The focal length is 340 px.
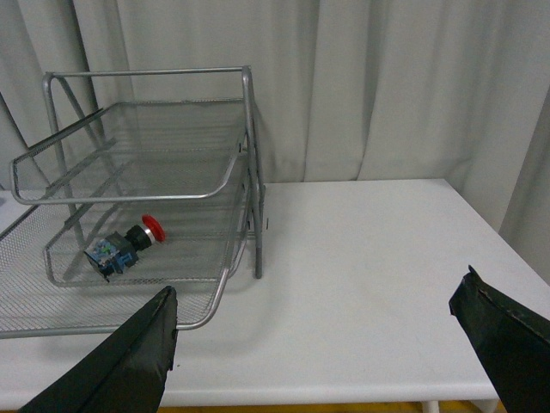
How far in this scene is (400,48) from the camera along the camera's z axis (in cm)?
57.9

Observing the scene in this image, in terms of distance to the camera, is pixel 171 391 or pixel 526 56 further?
pixel 526 56

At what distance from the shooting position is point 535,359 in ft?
0.240

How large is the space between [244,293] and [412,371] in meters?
0.220

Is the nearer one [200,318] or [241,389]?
[200,318]

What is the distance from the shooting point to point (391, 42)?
1.879 feet

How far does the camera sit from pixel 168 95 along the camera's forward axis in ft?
2.028

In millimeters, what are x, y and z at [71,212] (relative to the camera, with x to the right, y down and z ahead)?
(-264, 2, 440)

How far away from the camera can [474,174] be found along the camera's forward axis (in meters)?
0.699

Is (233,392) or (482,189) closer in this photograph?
(233,392)

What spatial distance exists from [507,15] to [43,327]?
788mm

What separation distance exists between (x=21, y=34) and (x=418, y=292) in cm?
74.1

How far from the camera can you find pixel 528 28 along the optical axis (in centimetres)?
54.7

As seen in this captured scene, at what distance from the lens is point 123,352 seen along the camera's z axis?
0.237 ft

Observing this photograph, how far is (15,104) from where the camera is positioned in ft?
2.069

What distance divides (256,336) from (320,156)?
1.310 ft

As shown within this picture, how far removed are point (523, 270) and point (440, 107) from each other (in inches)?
12.48

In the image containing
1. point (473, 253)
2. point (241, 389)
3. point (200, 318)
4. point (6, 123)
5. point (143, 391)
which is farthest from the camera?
point (6, 123)

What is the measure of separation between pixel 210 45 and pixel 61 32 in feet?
0.796

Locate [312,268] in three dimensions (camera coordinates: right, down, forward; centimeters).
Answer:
(5.4, 8.5, 50.0)

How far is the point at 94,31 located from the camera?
55.7 cm

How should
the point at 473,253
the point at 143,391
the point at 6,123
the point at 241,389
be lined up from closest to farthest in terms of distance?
the point at 143,391, the point at 241,389, the point at 473,253, the point at 6,123

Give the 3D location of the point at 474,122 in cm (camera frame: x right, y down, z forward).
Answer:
(38.0, -16.8, 64.7)
